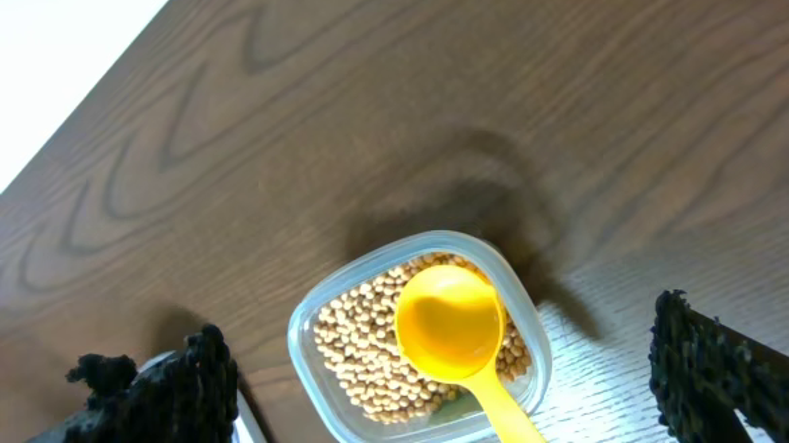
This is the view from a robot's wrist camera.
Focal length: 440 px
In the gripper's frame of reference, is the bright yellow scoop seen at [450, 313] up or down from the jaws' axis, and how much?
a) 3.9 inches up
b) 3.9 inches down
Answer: b
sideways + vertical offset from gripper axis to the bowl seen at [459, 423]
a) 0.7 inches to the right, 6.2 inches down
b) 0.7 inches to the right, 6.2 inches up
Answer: a
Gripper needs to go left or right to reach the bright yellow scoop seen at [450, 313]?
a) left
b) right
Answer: b
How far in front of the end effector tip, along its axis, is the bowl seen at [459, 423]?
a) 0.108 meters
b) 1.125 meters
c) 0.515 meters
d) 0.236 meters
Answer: a
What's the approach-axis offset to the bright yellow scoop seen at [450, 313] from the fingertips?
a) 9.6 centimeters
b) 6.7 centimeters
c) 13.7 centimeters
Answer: c
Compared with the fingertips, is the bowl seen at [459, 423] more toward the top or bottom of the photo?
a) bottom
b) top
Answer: a
